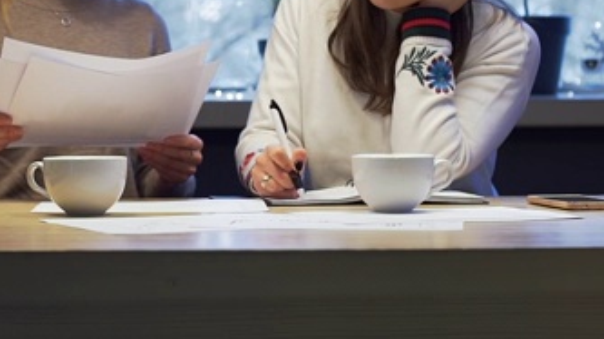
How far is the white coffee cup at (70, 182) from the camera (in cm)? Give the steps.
Opposite edges: (26, 180), (126, 180)
Physical span ≈ 11.0 cm
Apparent span = 126 - 26 = 100 px
Focal length ≈ 1380 px
Depth = focal length × physical span / apparent span = 1380 × 11.0 / 100 = 151.8 cm
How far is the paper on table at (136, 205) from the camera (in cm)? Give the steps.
Opposite edges: (32, 208), (266, 205)
Physical span ≈ 28.3 cm
Apparent span = √((266 - 32)² + (208 - 205)²) = 234 px
Depth = focal length × physical span / apparent span = 1380 × 28.3 / 234 = 166.9 cm
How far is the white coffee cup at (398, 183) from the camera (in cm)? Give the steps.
Opposite edges: (352, 183), (434, 183)
Physical span ≈ 9.0 cm
Apparent span = 434 - 352 = 82 px
Depth = focal length × physical span / apparent span = 1380 × 9.0 / 82 = 151.5 cm
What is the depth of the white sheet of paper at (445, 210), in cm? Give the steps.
Opposite edges: (297, 212), (572, 214)
Physical span ≈ 29.8 cm
Apparent span = √((572 - 297)² + (214 - 212)²) = 275 px
Depth = focal length × physical span / apparent span = 1380 × 29.8 / 275 = 149.5 cm
